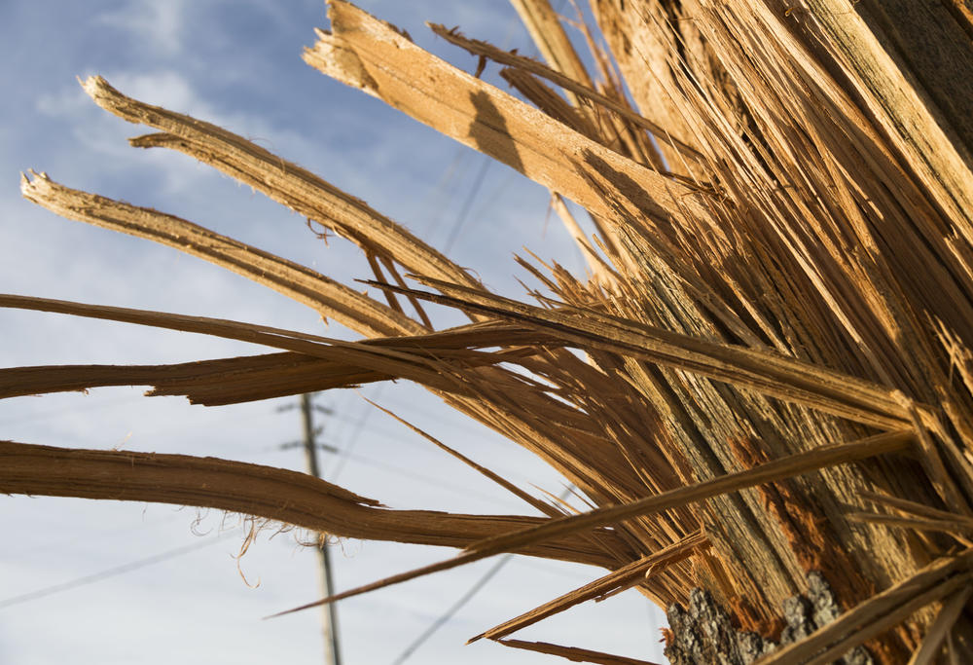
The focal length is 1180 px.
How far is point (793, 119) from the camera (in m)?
1.02
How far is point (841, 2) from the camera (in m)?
1.00
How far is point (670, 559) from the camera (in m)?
1.00
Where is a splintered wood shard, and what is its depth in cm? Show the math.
Position in the image: (692, 356)
Edge pixels: (369, 282), (906, 411)
Size in the image = √((906 - 369)² + (411 - 282)²) = 552 px
True size ≈ 40.0 cm
Distance from the camera = focal length × true size / size in the image = 1180 × 40.0 / 552 = 85.5 cm
